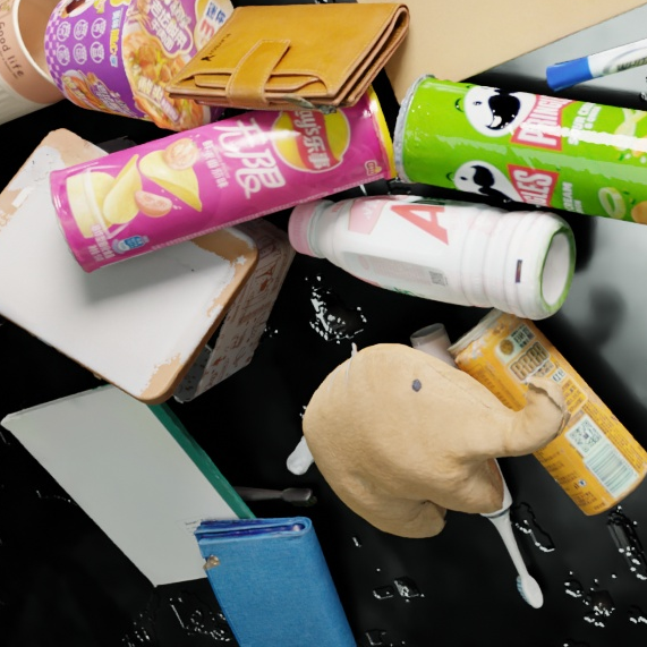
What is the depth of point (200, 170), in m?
0.637
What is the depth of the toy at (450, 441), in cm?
68.7
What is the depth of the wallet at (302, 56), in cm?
66.5
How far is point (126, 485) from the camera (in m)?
0.832
